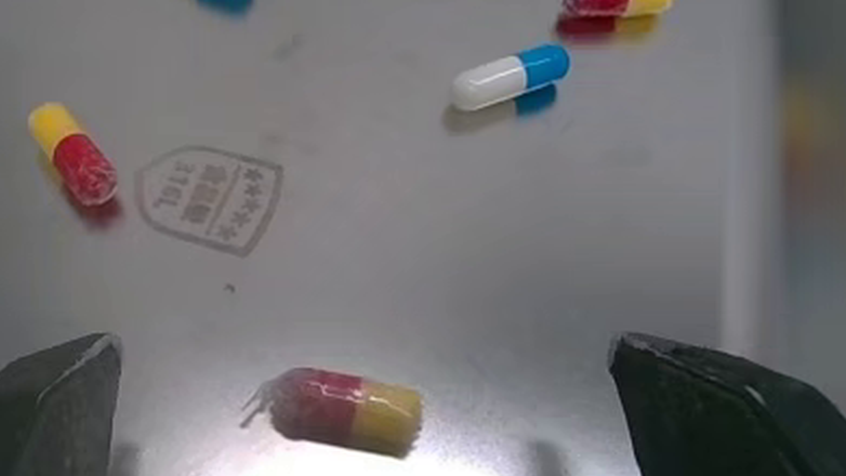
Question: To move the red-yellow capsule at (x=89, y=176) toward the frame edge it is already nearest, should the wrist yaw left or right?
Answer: right

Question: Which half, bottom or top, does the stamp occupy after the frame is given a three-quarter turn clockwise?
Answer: bottom

